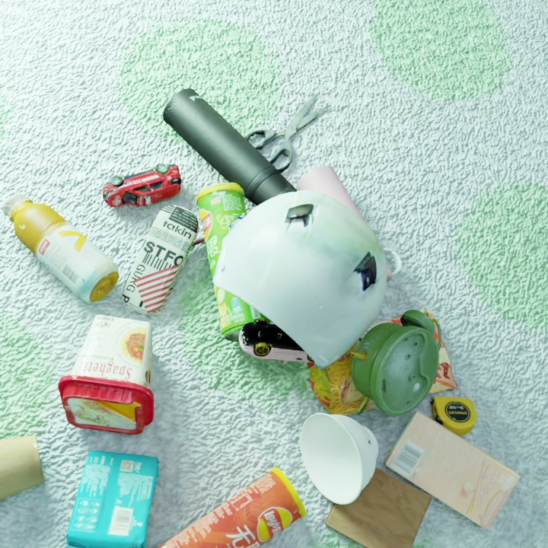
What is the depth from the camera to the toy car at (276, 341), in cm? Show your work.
Edge pixels: (238, 334), (309, 358)
True span across the view ≈ 9.8 cm
Span in the image = √((309 - 238)² + (358 - 334)²) = 75 px
Focal length ≈ 700 px
Distance from the camera = focal length · true span / span in the image = 700 · 9.8 / 75 = 91.5 cm
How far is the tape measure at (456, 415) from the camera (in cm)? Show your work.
Edge pixels: (432, 415), (476, 415)
True span across the view ≈ 6.1 cm
Span in the image = 476 - 432 = 44 px
Distance from the camera = focal length · true span / span in the image = 700 · 6.1 / 44 = 97.0 cm
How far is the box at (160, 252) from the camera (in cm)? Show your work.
Edge pixels: (184, 208), (135, 310)
True span across the view ≈ 16.0 cm
Span in the image = √((184 - 135)² + (310 - 208)²) = 113 px
Distance from the camera = focal length · true span / span in the image = 700 · 16.0 / 113 = 99.1 cm
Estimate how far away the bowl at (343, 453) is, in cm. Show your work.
Edge pixels: (338, 415), (338, 504)
True span across the view ≈ 11.6 cm
Span in the image = 504 - 415 = 89 px
Distance from the camera = focal length · true span / span in the image = 700 · 11.6 / 89 = 91.2 cm
